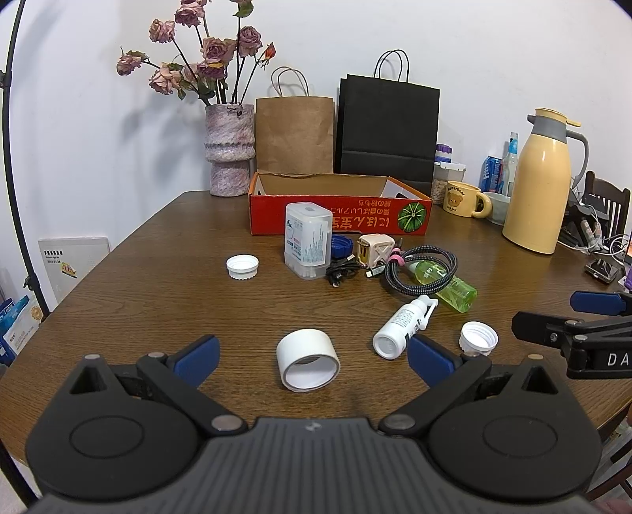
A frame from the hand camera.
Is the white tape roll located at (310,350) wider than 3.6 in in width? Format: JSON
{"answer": false}
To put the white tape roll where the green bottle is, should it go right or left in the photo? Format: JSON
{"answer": "right"}
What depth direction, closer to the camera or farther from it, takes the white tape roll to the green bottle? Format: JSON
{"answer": "farther"}
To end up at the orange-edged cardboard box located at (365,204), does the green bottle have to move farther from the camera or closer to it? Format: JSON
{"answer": "farther"}
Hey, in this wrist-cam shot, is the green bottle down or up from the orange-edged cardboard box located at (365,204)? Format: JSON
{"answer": "down"}
